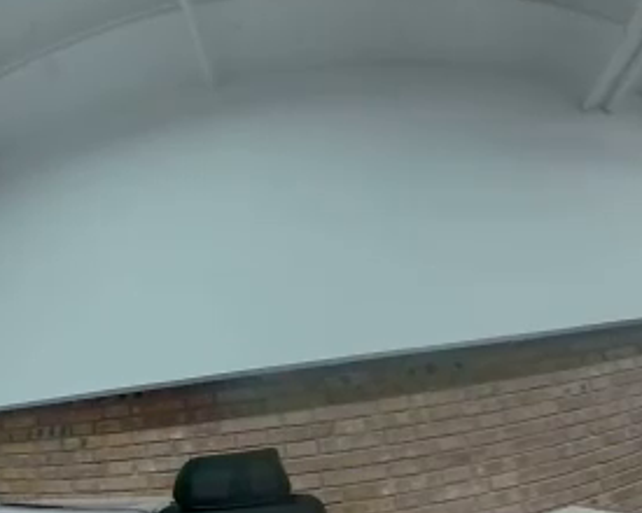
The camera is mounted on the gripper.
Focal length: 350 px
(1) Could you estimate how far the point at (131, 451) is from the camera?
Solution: 109 cm
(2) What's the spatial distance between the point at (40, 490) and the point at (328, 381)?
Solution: 130 cm
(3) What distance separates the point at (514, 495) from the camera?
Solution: 95 cm
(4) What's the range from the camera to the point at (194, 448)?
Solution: 110 cm
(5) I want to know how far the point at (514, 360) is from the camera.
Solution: 123 cm
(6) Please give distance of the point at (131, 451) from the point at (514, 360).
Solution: 153 cm
